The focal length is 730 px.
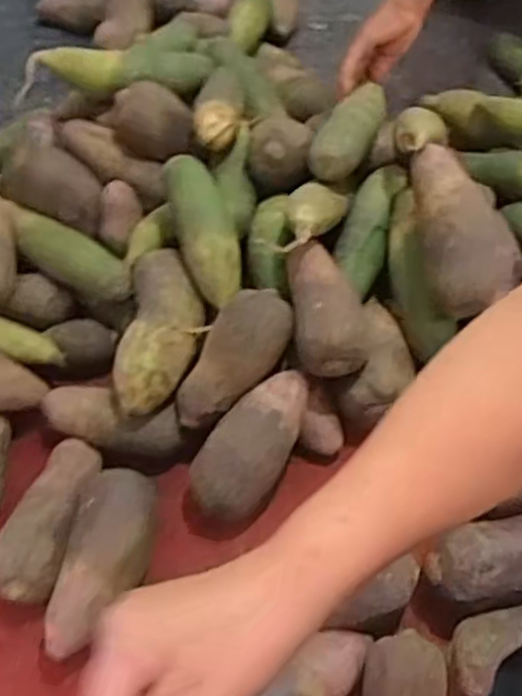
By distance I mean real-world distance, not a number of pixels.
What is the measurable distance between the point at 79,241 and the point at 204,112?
7.87 inches

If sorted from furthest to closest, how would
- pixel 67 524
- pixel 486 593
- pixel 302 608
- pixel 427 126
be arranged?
pixel 427 126
pixel 67 524
pixel 486 593
pixel 302 608

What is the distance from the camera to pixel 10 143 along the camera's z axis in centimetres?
106.8

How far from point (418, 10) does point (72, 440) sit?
2.015 ft

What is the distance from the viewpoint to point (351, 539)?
29.7 centimetres

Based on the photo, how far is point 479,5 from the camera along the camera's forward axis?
1220 mm

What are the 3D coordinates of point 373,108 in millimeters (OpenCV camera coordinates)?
(129, -270, 843)

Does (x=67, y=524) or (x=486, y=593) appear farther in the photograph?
(x=67, y=524)

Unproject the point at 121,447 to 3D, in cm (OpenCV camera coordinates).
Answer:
(-14.2, 10.2, 74.2)

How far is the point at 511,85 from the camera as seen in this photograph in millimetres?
1108

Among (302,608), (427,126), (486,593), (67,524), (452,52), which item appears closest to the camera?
(302,608)

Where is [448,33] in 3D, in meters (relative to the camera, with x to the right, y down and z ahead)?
(0.311, -0.518, 1.236)

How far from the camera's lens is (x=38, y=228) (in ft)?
2.751

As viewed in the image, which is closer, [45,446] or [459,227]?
[459,227]

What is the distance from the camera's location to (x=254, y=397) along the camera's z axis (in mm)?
698

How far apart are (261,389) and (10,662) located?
0.351 meters

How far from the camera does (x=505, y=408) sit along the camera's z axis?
302 millimetres

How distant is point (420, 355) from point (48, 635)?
1.510 ft

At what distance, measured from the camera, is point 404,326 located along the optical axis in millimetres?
778

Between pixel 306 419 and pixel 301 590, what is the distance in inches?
18.41

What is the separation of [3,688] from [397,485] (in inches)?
20.93

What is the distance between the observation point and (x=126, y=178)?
88.2 centimetres

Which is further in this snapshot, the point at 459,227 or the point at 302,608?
the point at 459,227
